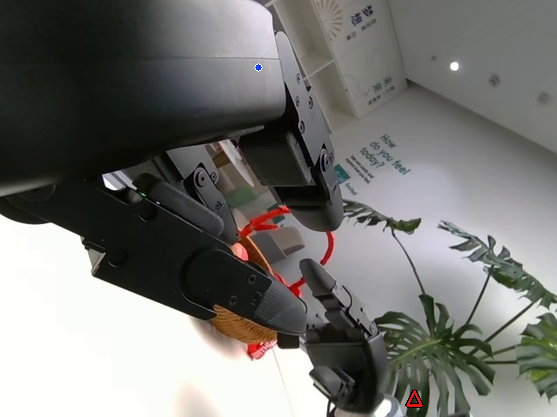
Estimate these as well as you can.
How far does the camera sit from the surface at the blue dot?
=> 9cm.
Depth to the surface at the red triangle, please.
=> 134cm.
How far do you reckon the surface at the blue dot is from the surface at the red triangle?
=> 156cm.
